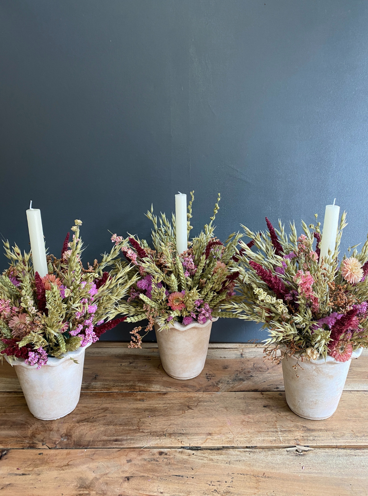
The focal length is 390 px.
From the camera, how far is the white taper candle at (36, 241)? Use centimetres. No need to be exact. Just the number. 67
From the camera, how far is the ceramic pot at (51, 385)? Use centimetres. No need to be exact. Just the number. 68
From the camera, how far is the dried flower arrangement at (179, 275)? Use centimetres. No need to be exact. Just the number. 75
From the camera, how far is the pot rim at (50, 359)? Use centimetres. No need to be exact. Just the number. 66
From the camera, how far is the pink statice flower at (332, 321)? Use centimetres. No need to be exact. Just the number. 63
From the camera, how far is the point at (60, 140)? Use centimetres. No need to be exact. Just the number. 88
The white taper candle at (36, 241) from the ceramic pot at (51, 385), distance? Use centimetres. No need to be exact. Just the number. 25
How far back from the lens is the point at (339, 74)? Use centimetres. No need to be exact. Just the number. 84
